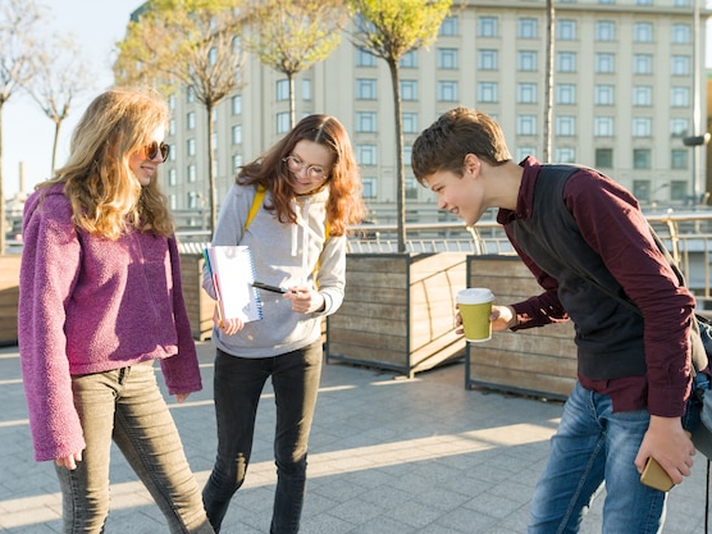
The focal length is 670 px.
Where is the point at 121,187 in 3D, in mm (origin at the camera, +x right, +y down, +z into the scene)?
(-722, -244, 2044)

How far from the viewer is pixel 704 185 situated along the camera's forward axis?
54.6 m

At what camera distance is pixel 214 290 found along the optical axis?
2.30 meters

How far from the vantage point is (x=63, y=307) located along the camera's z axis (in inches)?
75.7

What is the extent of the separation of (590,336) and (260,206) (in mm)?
1347

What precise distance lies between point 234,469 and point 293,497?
0.88 feet

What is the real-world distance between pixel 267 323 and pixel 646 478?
142 cm

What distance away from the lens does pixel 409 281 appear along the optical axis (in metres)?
6.51

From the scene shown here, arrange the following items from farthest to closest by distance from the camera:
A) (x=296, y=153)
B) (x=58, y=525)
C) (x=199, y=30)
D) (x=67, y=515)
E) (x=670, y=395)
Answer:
(x=199, y=30), (x=58, y=525), (x=296, y=153), (x=67, y=515), (x=670, y=395)

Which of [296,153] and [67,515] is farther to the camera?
[296,153]

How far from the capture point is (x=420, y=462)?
416 cm

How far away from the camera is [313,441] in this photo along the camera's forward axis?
4.64 m

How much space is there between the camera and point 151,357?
213 centimetres

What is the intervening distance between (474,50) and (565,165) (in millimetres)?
49982

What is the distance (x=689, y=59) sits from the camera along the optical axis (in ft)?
167

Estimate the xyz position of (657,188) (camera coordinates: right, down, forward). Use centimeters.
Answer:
(2241, -581, 5018)

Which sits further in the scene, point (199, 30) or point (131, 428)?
point (199, 30)

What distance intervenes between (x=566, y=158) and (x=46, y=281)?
51826 mm

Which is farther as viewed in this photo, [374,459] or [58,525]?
[374,459]

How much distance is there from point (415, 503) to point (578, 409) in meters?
1.81

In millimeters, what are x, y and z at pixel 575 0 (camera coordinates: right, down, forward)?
(16055, -19483, 49253)

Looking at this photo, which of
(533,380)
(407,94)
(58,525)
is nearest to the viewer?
(58,525)

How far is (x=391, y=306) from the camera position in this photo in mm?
6742
